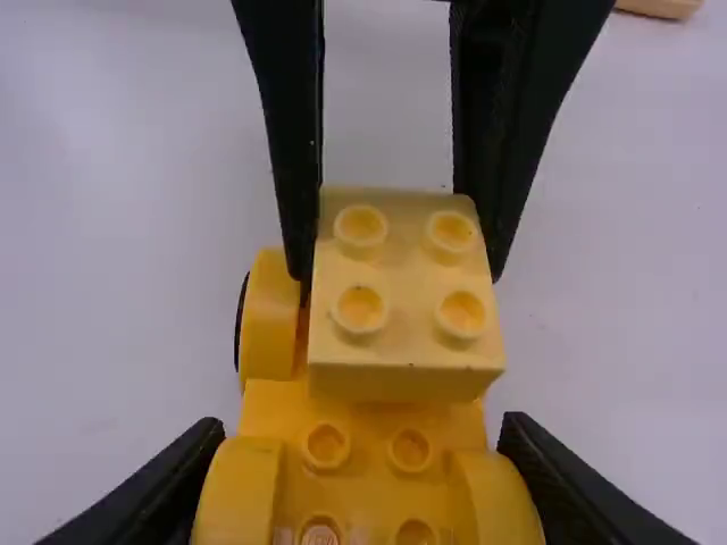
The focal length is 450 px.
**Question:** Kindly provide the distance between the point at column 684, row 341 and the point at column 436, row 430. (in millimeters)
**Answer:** Straight line: 107 millimeters.

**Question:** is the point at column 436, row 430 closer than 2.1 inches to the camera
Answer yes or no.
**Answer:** No

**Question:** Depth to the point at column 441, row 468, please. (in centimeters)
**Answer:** 8.5 centimeters.

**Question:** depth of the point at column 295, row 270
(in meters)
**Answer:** Close to 0.086 meters.

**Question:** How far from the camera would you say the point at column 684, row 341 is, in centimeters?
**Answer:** 14.6 centimeters.

